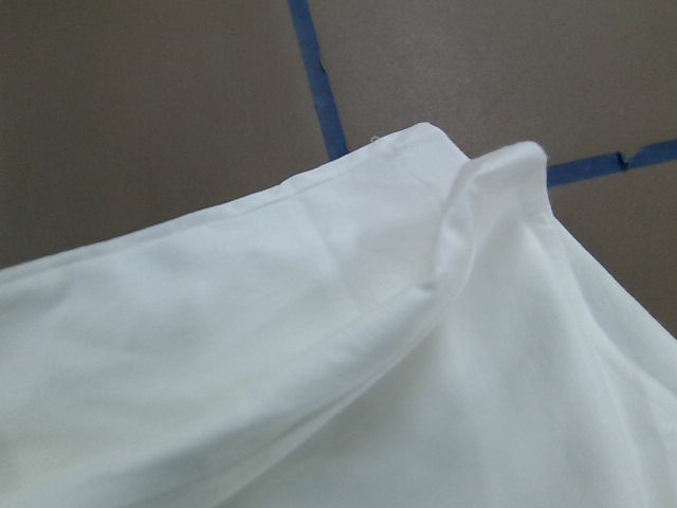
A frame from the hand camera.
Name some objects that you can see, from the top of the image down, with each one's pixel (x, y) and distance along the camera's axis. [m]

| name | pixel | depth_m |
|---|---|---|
| blue tape strip | [327, 112] | 0.235 |
| blue tape strip | [601, 165] | 0.224 |
| white cloth | [401, 320] | 0.194 |

